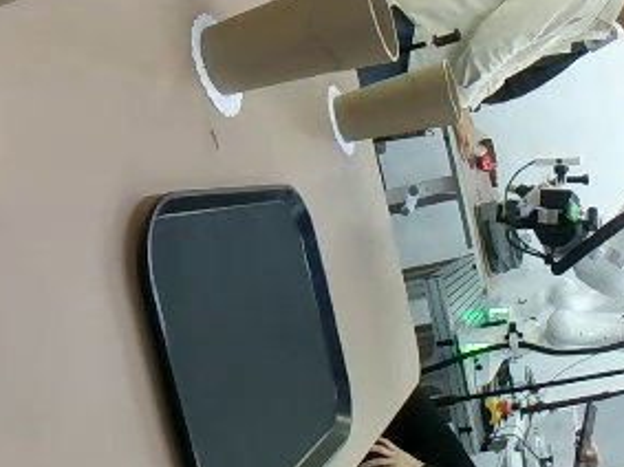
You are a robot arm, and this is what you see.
quick check: the spot at pixel <327, 120> or the spot at pixel <521, 441> closer to cam?
The spot at pixel <327, 120>
How far from the camera would you say the spot at pixel <435, 45> is? Answer in millimetres.
2480 millimeters
What depth would a depth sensor at the camera report for the spot at pixel <448, 12>? Answer in millimetres.
2435 millimeters
Work out how far the spot at pixel <42, 166> is from the spot at pixel <521, 441>. Answer in millimetres.
2585 millimeters
How far is it from the spot at pixel <351, 263> over to the spot at pixel <327, 120>? Answer in millimetres.
187 millimeters
Measure the spot at pixel <62, 397> to the spot at pixel <448, 12>, straight line. Answer in millimetres.
2244 millimeters
